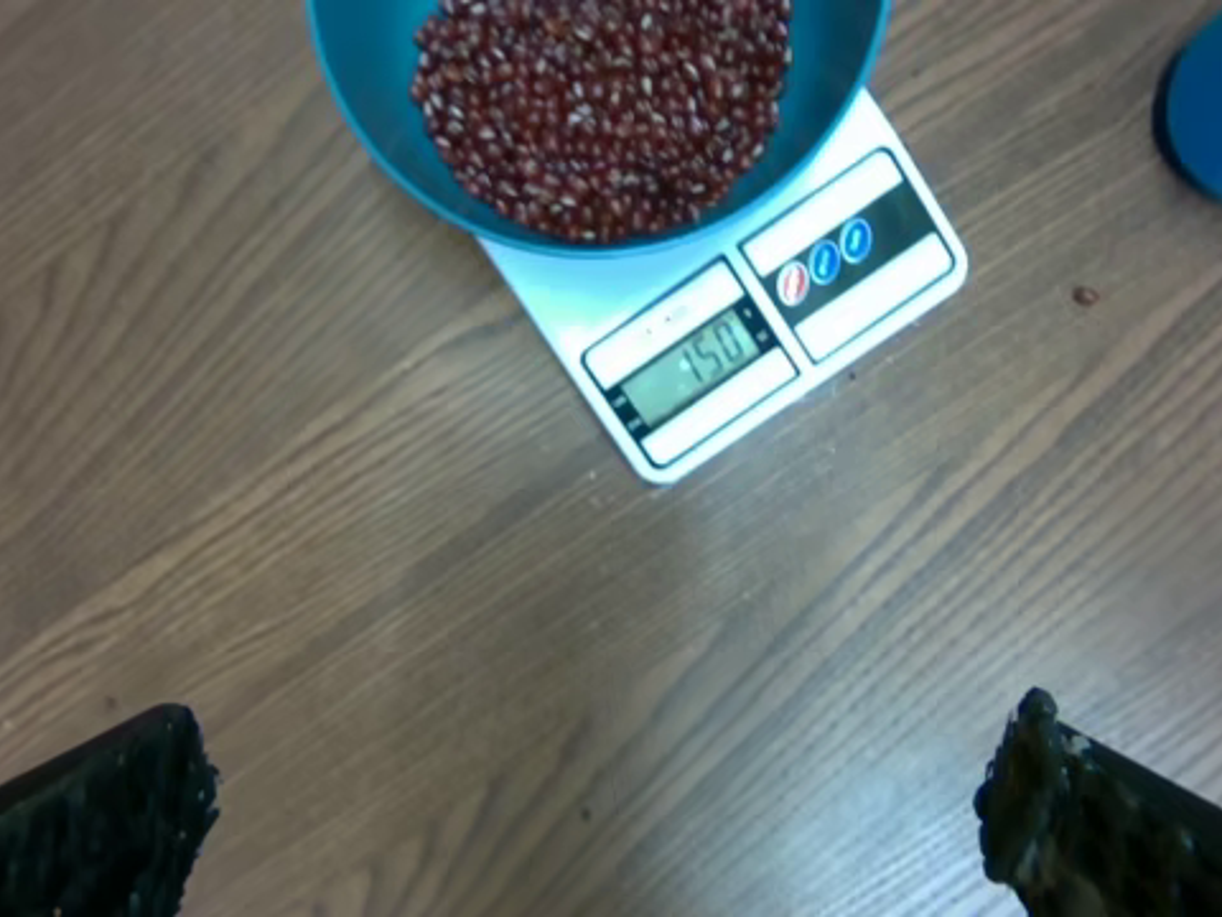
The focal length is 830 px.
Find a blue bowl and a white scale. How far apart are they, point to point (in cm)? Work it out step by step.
Blue bowl: pixel (841, 62), depth ≈ 25.3 cm
White scale: pixel (698, 332), depth ≈ 32.0 cm
Difference in the image plane ≈ 8.2 cm
Depth difference = 32.0 - 25.3 = 6.7 cm
Straight-line distance = sqrt(difference in the image plane^2 + depth difference^2) = sqrt(8.2^2 + 6.7^2) = 10.6 cm
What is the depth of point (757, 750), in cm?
34.5
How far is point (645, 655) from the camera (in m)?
0.34
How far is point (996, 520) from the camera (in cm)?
33.8
